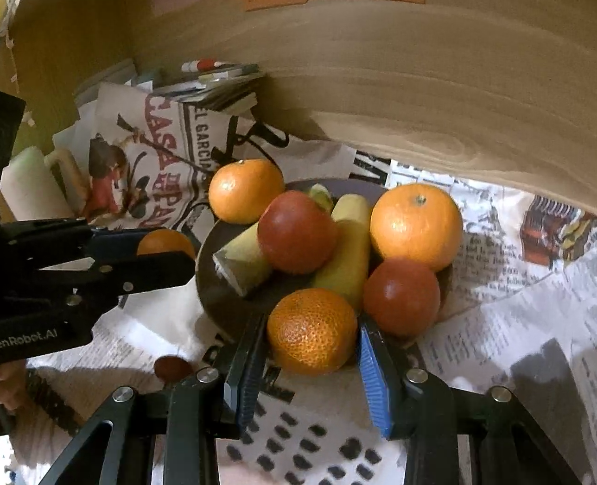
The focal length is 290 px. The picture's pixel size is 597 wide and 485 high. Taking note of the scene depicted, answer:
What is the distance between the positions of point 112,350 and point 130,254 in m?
0.093

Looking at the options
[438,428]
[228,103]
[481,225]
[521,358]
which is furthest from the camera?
[228,103]

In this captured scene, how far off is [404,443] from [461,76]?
291 millimetres

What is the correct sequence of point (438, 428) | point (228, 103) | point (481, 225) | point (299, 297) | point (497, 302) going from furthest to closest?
point (228, 103) → point (481, 225) → point (497, 302) → point (299, 297) → point (438, 428)

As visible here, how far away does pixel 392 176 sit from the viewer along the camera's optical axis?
0.298 metres

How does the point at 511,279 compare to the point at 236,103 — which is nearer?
the point at 511,279

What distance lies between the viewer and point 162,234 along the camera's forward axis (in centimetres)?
14.2

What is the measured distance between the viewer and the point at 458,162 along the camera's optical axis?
0.844 ft

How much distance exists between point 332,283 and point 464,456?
0.133 metres

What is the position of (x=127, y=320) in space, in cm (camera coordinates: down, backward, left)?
(6.3, -20.1, 14.3)

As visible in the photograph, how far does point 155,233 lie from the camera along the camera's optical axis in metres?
0.143

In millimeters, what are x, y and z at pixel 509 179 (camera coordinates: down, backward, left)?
(-68, -234, -218)

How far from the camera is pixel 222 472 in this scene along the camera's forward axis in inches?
4.56

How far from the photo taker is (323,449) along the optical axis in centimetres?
12.4

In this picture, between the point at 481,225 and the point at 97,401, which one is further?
the point at 481,225

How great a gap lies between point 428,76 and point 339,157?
0.438ft

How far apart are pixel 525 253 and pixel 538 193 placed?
0.074 m

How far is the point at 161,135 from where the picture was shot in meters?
0.266

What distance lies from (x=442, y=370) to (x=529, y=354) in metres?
0.070

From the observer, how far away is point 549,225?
217 millimetres

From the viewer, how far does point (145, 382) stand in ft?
0.525

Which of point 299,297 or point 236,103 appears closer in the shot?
point 299,297

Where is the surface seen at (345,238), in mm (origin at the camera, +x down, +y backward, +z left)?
(-3, -190, -31)
